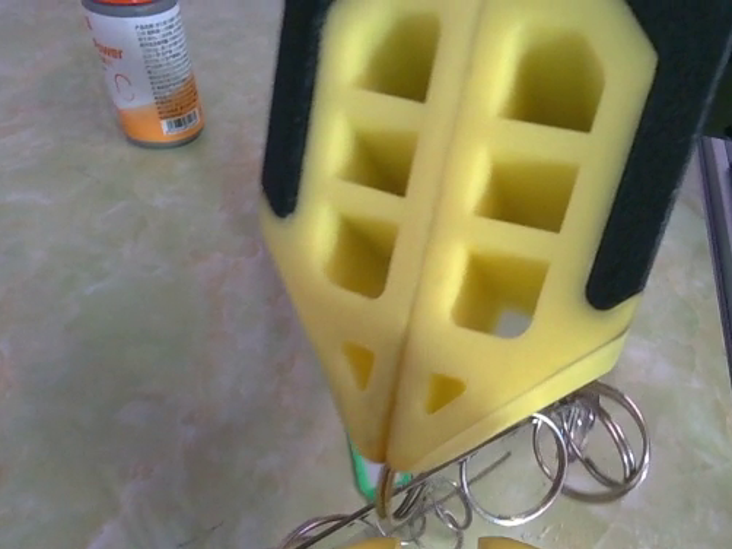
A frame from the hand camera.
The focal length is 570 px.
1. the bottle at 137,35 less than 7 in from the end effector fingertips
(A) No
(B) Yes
(A)
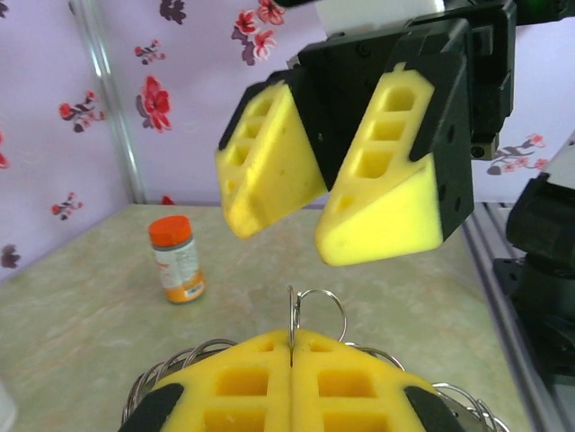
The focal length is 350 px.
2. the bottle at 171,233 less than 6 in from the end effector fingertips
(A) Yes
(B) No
(B)
